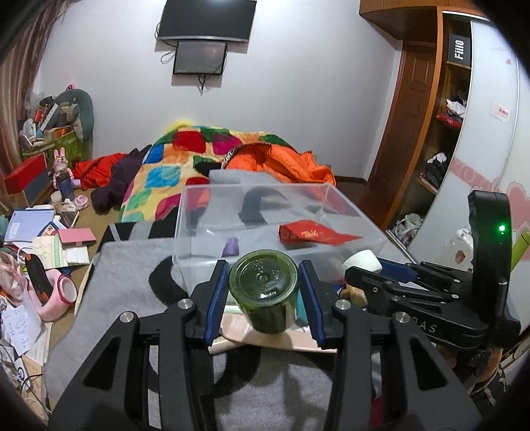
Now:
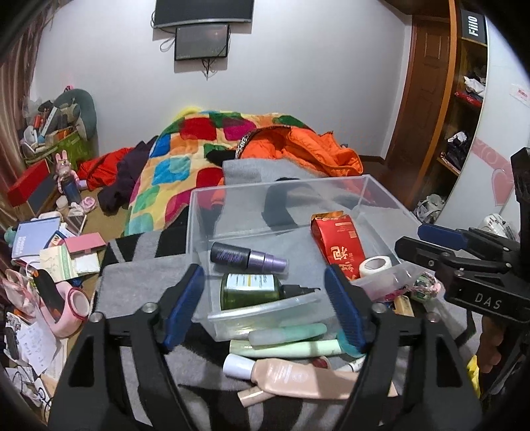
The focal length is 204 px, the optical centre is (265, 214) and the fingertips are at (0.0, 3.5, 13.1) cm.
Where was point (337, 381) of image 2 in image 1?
[290, 336]
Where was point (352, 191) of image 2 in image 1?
[316, 199]
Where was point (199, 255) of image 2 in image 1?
[184, 239]
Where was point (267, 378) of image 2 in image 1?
[230, 328]
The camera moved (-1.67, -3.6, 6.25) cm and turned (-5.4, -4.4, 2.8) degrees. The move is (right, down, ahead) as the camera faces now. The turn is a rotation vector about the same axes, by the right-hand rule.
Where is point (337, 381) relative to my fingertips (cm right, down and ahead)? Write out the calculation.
In image 1: (290, 336)
Lens distortion: too large to triangulate
Depth by eye ≈ 11.4 cm
Right of the camera ≈ 5.7 cm
Down from the camera ≈ 13.3 cm
Offset = (right, down, depth) − fingertips = (5.7, 13.3, 11.4) − (0.0, 3.5, 13.1) = (5.7, 9.8, -1.7) cm
Would the fingertips close on that exact spot? no
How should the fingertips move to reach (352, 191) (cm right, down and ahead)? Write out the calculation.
In image 1: (316, 199)
Lens distortion: too large to triangulate
Depth by eye ≈ 29.4 cm
Right of the camera ≈ 13.5 cm
Down from the camera ≈ -3.5 cm
Offset = (right, down, depth) − fingertips = (13.5, -3.5, 29.4) − (0.0, 3.5, 13.1) = (13.5, -7.0, 16.3) cm
Would the fingertips close on that exact spot? no
